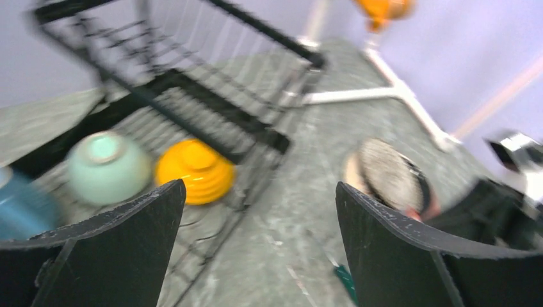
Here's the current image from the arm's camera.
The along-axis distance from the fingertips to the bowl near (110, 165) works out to 14.5 cm.
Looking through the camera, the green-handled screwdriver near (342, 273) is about 43.8 cm away.
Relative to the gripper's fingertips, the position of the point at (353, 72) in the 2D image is higher.
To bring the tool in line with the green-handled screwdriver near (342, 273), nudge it right.
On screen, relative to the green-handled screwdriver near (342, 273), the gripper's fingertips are higher.
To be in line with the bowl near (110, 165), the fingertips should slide 21.7 cm left.
